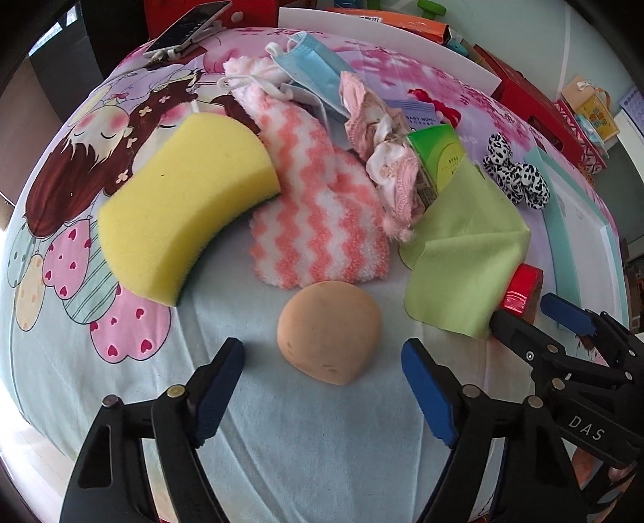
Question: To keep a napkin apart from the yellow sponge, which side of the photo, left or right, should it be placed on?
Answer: right

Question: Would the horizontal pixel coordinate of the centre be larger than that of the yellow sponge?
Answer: yes

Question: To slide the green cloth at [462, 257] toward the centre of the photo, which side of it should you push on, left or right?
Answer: right

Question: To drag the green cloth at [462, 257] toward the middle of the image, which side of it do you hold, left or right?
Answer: left

